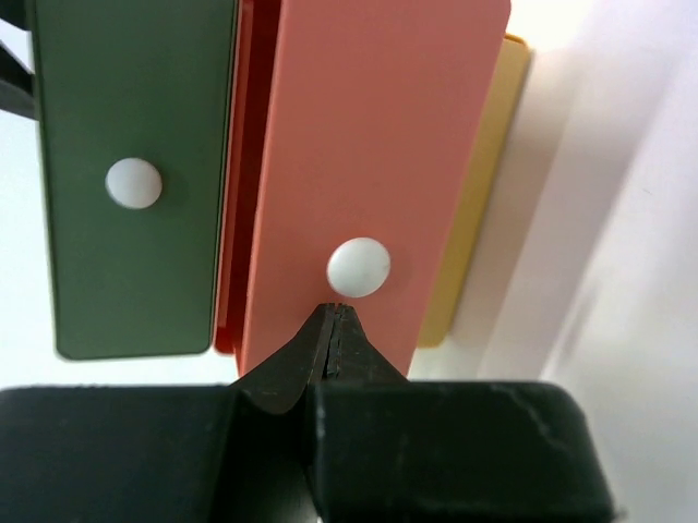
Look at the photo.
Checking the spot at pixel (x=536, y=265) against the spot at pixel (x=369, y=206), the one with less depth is the spot at pixel (x=369, y=206).
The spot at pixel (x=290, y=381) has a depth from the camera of eight centimetres.
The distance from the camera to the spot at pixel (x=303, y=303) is fifteen centimetres.
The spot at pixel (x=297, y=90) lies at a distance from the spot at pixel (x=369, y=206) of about four centimetres.
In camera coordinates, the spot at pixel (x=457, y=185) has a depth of fourteen centimetres.
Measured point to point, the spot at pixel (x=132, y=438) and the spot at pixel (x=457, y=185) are thirteen centimetres apart.
